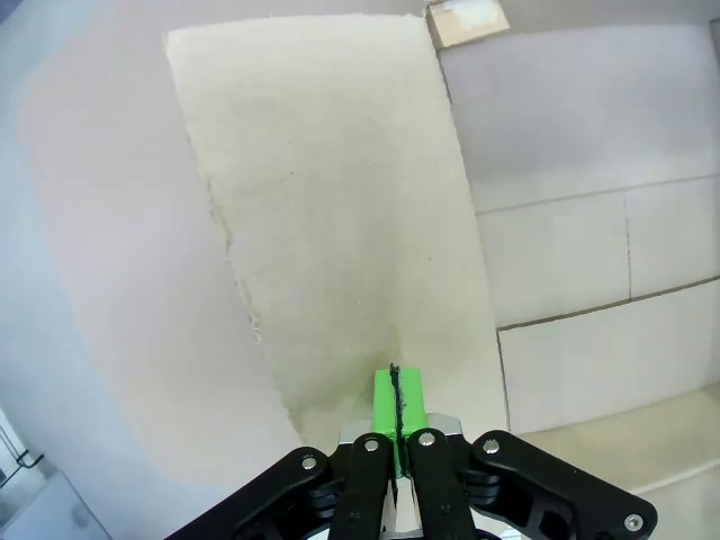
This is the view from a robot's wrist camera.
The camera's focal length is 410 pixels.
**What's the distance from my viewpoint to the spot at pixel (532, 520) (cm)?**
8.4 cm, roughly.

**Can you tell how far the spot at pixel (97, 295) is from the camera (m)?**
0.411 m or so.

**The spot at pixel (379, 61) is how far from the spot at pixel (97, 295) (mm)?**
~424 mm

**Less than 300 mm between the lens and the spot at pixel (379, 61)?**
Yep

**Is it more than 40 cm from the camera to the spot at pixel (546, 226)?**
Nope

